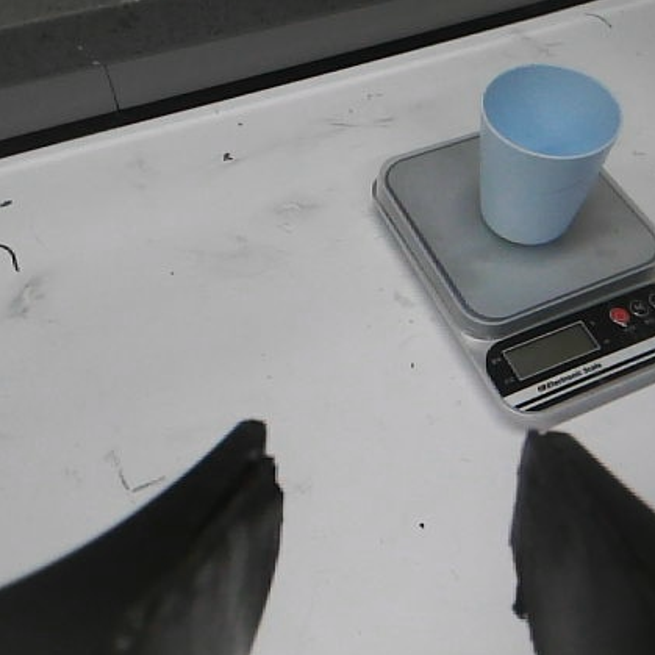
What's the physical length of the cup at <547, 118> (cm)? 9.9 centimeters or so.
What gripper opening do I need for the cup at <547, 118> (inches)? Looks like 2.6 inches.
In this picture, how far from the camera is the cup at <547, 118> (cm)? Around 45.0 centimeters.
